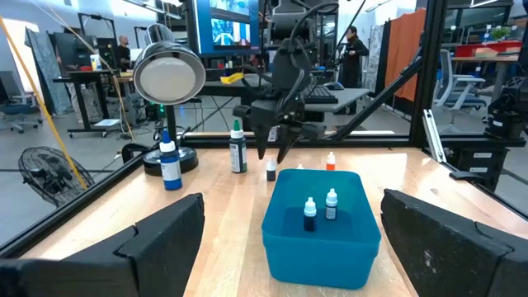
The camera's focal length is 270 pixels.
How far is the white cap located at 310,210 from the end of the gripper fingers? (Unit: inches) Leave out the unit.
11.6
